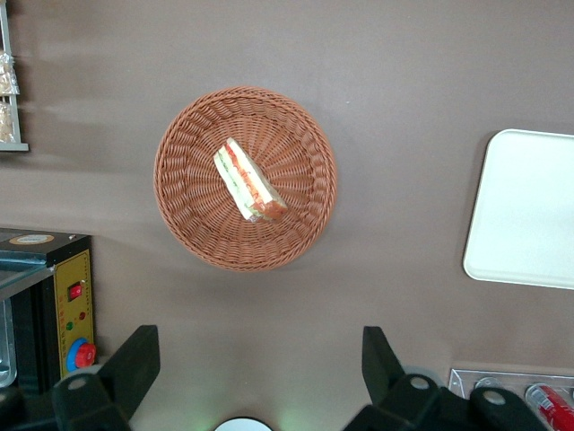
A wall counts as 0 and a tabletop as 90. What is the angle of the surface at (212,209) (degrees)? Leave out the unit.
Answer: 89
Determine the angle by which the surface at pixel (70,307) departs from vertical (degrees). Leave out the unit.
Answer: 1
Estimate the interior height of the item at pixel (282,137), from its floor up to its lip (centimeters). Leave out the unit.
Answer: 4.2
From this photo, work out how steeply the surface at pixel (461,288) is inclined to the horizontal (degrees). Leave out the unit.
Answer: 0
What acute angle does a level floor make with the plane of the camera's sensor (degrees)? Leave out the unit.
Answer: 11
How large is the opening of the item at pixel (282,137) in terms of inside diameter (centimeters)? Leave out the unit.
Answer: 27.3
